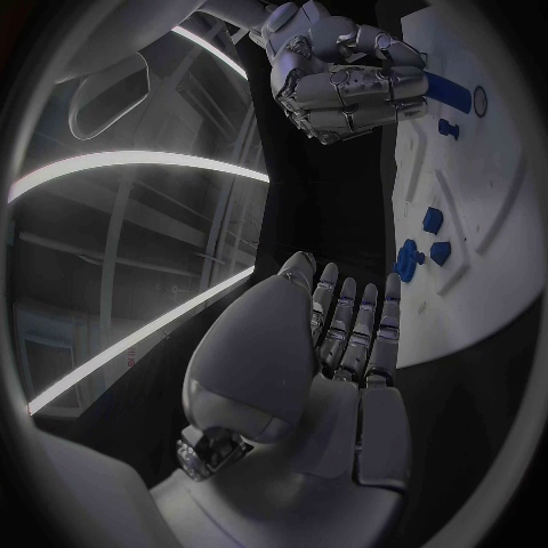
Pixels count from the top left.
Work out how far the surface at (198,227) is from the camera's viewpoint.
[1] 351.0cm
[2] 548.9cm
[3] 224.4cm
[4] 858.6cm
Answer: 3
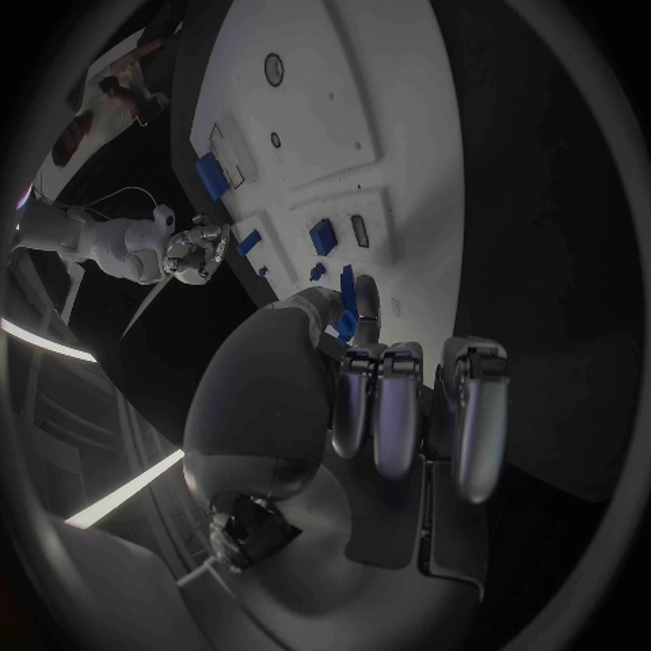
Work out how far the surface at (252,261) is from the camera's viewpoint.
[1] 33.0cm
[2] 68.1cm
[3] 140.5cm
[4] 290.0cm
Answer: 1
